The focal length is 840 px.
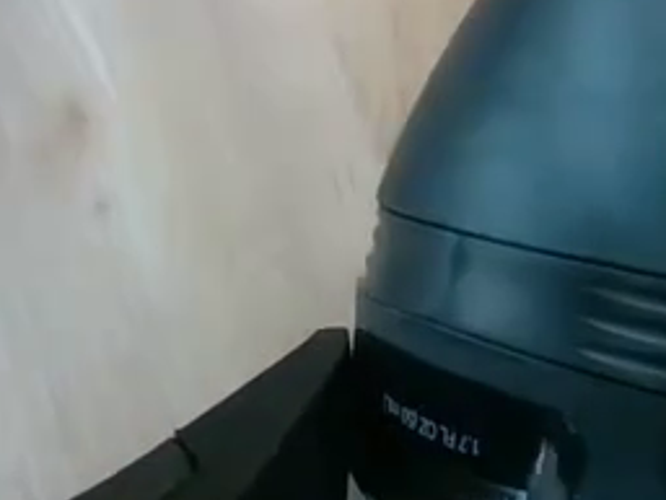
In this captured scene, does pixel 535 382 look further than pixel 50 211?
No

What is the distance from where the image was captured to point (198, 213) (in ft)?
0.540

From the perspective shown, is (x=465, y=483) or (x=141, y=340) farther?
(x=141, y=340)

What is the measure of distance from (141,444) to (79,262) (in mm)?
36

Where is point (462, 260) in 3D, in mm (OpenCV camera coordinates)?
(14, 1, 86)

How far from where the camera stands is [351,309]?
158 mm

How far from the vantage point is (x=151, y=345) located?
0.162 m

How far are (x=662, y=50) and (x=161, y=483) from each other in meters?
0.064

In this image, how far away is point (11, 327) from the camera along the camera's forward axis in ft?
0.542

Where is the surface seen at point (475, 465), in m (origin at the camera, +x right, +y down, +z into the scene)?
(0.015, 0.022, 0.085)

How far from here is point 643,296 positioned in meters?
0.080

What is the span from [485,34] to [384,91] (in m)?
0.071

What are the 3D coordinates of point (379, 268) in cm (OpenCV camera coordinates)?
(0.6, 0.2, 9.7)

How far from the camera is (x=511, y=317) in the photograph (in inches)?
3.26

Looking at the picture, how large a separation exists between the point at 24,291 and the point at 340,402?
92 millimetres

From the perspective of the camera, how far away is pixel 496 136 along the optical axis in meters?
0.087

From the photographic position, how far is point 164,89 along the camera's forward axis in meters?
0.169

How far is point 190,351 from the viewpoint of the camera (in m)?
0.161

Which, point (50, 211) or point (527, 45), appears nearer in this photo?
point (527, 45)

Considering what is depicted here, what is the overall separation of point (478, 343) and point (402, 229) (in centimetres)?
1.6

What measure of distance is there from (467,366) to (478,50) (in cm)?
3.6
